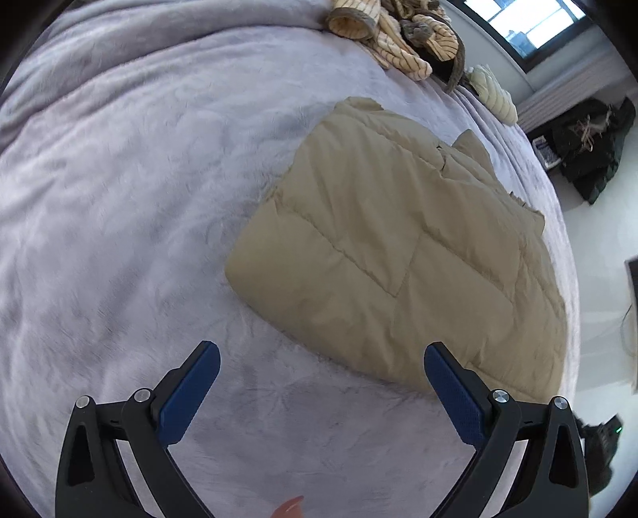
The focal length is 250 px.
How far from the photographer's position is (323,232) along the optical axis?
0.158 m

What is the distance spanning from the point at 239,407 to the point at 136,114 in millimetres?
298

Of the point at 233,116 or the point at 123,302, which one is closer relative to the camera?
the point at 123,302

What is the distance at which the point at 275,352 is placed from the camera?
15.8cm

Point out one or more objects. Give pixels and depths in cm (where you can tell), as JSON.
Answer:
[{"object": "padded jacket", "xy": [382, 247], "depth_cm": 16.2}, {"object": "pale puffy garment", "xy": [495, 92]}]

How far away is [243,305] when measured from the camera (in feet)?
0.526

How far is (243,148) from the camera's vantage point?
0.662 feet

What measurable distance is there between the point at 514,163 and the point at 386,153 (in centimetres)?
66.8

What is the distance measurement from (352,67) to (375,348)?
45.8 centimetres

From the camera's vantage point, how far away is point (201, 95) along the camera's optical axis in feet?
0.668

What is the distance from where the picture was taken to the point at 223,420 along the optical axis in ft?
0.434

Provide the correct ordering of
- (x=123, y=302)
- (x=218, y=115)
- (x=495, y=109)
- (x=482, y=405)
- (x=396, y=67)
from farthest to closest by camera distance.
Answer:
(x=495, y=109)
(x=396, y=67)
(x=218, y=115)
(x=123, y=302)
(x=482, y=405)

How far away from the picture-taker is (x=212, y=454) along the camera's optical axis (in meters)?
0.121

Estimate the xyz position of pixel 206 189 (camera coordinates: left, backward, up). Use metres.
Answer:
(0.093, -0.179, 0.068)

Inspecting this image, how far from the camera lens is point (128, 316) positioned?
13.1cm

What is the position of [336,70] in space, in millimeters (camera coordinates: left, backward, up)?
(-26, -308, 335)

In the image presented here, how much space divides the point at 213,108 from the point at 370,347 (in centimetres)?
27.2

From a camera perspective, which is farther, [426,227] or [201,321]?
[426,227]
